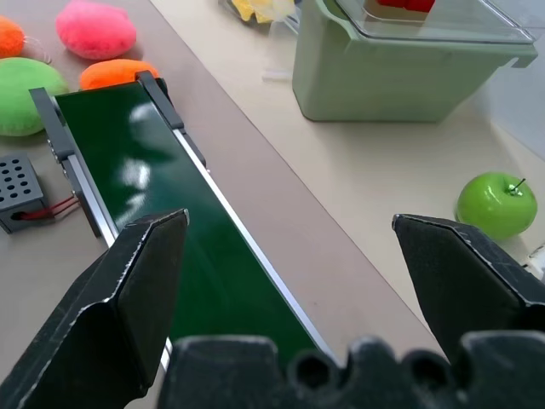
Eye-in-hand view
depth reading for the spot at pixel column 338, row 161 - 16.9 in
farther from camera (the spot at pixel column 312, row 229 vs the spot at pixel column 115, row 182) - The spot at pixel column 312, row 229
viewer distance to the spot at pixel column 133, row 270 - 2.5 in
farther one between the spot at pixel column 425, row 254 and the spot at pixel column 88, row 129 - The spot at pixel column 88, row 129
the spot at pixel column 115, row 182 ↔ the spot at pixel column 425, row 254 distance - 9.5 in
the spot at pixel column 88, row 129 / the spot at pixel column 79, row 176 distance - 2.1 in
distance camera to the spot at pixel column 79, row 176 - 10.4 in
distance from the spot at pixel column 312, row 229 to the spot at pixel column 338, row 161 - 4.5 in
